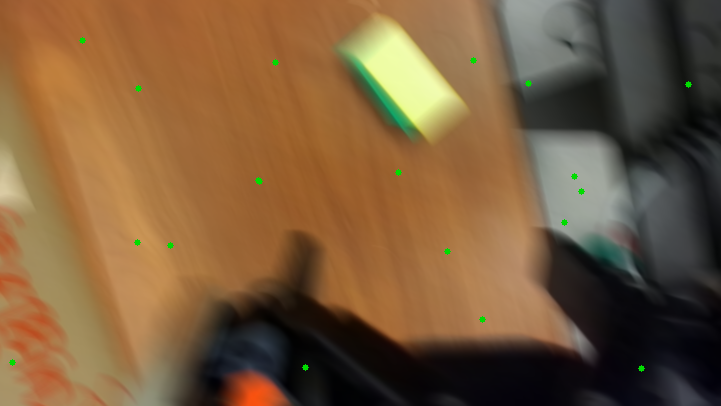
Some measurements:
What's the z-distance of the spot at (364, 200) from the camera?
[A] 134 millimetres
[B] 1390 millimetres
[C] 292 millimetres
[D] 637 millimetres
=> [C] 292 millimetres
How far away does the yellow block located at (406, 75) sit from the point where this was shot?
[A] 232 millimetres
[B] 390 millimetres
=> [A] 232 millimetres
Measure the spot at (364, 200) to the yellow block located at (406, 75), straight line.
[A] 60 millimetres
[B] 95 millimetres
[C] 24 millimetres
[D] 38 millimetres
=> [B] 95 millimetres
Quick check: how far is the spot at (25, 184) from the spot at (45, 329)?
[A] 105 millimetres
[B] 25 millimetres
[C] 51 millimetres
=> [A] 105 millimetres
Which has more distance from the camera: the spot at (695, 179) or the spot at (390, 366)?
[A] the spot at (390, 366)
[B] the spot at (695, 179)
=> [B] the spot at (695, 179)
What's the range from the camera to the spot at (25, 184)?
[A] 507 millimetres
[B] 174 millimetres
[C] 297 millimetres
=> [C] 297 millimetres
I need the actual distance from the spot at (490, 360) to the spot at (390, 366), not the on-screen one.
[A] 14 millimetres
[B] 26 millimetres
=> [B] 26 millimetres
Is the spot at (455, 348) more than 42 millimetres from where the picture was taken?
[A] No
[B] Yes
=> [B] Yes
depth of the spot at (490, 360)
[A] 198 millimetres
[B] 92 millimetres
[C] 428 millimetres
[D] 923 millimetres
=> [B] 92 millimetres
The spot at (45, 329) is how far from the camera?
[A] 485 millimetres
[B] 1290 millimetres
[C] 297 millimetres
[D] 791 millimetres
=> [C] 297 millimetres
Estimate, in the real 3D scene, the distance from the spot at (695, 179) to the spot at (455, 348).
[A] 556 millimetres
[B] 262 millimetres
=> [B] 262 millimetres
